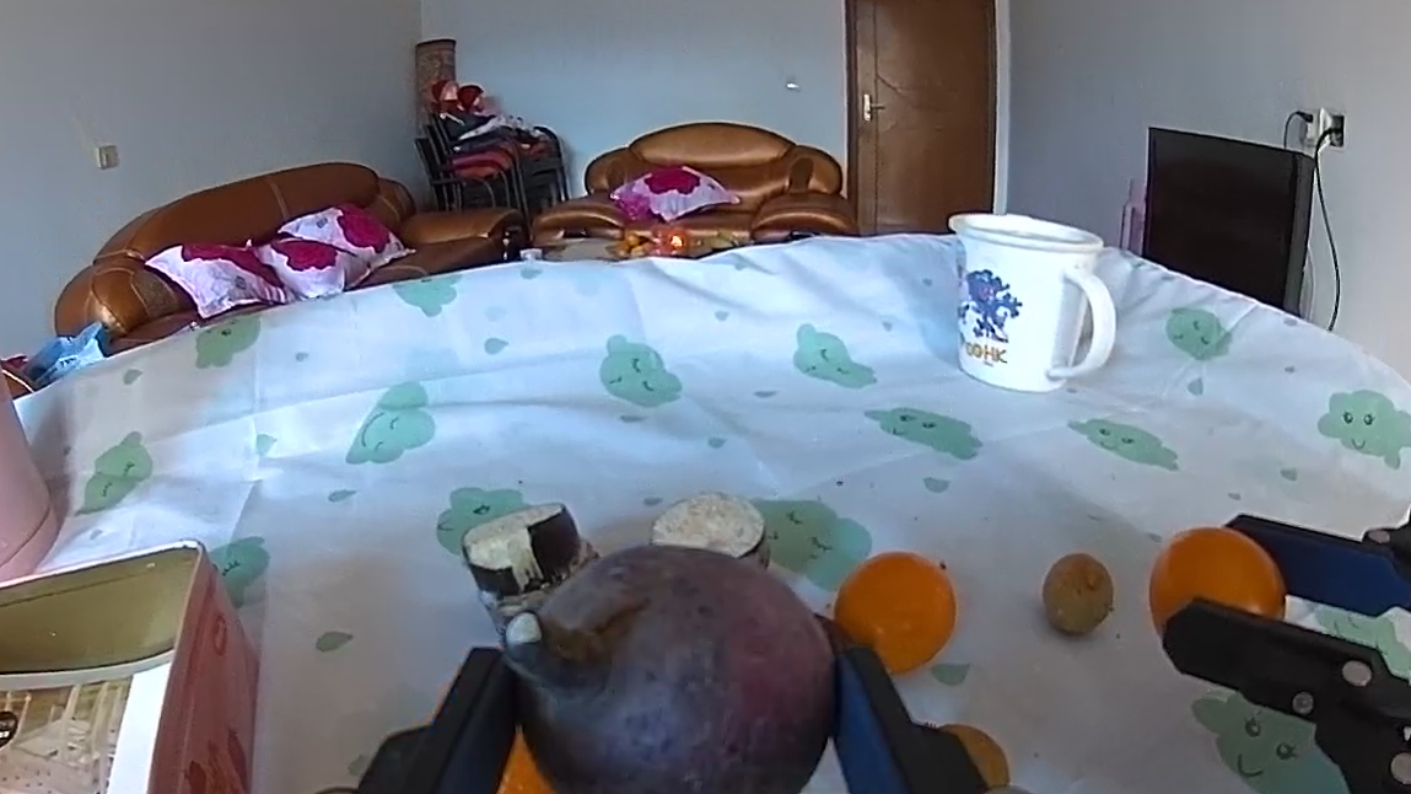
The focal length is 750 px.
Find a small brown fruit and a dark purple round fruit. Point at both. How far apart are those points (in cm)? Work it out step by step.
Small brown fruit: pixel (1077, 595), depth ~ 21.9 cm
Dark purple round fruit: pixel (682, 703), depth ~ 9.8 cm
Difference across the image ~ 13.2 cm
Depth difference = 21.9 - 9.8 = 12.1 cm
Straight-line distance = sqrt(difference across the image**2 + depth difference**2) = sqrt(13.2**2 + 12.1**2) = 17.9 cm
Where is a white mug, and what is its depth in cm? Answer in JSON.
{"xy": [1032, 304], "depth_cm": 39.5}
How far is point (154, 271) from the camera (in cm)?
200.0
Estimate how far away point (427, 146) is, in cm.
383.5
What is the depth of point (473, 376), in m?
0.42
